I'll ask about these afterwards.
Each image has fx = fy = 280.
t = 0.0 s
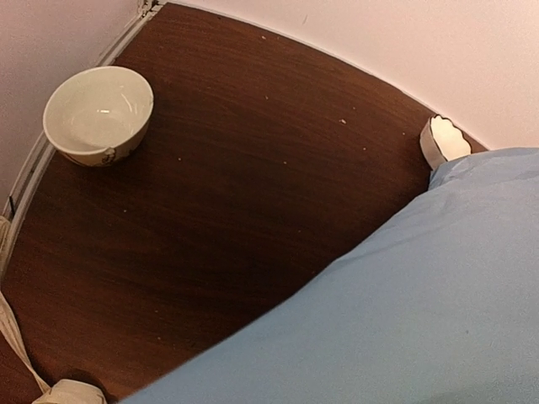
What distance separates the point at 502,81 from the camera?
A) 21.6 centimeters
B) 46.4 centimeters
B) 46.4 centimeters

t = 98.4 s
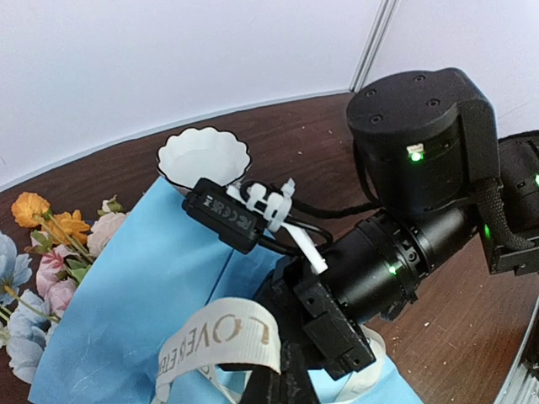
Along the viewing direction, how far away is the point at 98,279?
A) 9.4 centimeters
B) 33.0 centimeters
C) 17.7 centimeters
C) 17.7 centimeters

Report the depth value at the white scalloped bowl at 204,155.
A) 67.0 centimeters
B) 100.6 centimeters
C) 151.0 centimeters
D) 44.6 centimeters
D) 44.6 centimeters

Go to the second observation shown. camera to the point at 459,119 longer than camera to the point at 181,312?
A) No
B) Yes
A) No

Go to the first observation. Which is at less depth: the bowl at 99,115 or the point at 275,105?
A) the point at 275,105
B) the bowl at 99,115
B) the bowl at 99,115

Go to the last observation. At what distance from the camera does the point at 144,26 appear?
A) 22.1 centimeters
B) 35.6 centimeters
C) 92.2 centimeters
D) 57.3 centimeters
B) 35.6 centimeters

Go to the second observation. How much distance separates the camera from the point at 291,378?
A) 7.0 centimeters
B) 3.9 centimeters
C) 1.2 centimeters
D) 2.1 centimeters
A) 7.0 centimeters

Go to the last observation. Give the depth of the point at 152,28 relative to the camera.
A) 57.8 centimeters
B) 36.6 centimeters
B) 36.6 centimeters

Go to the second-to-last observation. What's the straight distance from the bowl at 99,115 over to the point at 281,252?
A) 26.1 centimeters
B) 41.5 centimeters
A) 26.1 centimeters

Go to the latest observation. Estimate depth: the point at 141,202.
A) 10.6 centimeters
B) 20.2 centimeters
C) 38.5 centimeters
B) 20.2 centimeters

